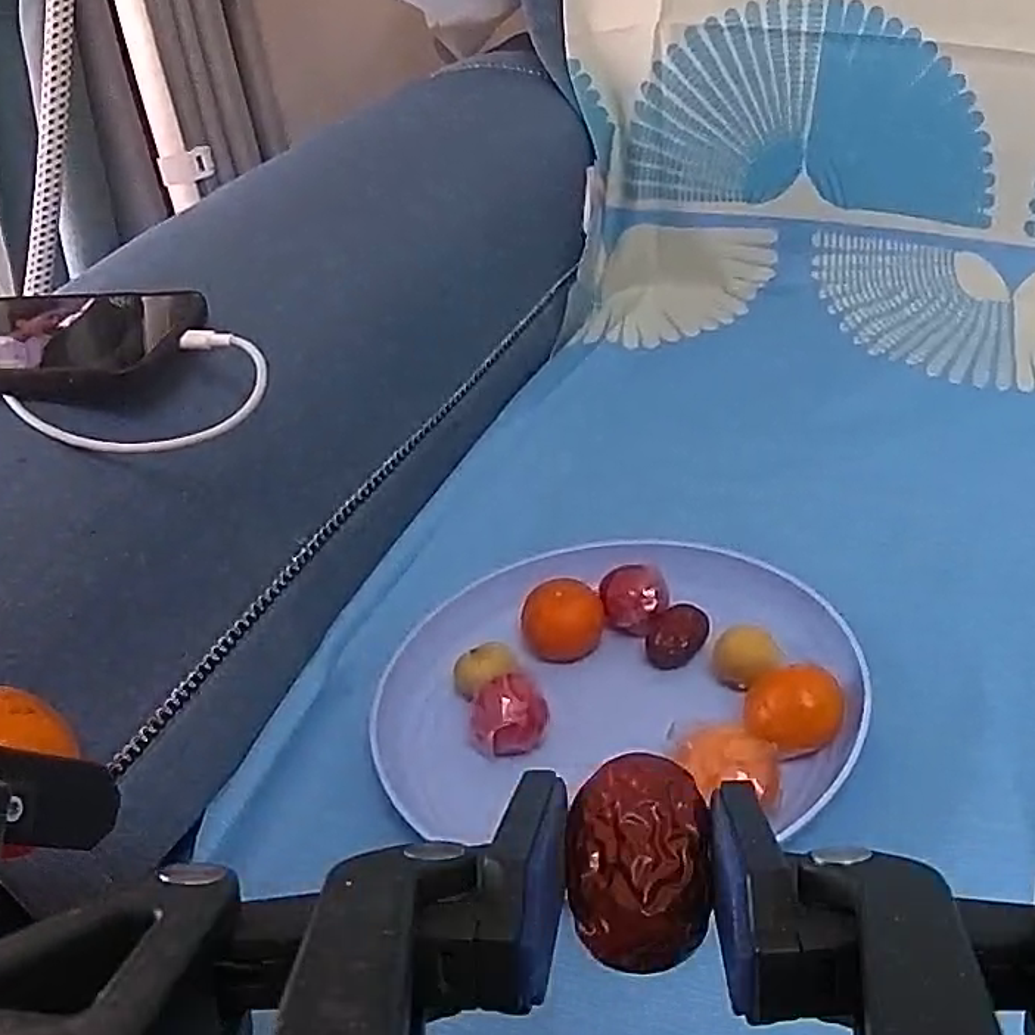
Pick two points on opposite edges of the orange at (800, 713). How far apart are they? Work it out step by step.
True span ≈ 3.6 cm
Edge pixels: (762, 675), (827, 740)
Span in the image = √((827 − 762)² + (740 − 675)²) = 92 px
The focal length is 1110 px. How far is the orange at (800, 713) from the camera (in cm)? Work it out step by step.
Distance = focal length × true span / span in the image = 1110 × 3.6 / 92 = 43.4 cm
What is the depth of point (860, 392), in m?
0.661
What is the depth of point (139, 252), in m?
0.534
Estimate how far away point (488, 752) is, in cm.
44.7
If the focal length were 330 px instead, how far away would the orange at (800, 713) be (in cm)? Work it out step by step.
Distance = focal length × true span / span in the image = 330 × 3.6 / 92 = 12.9 cm
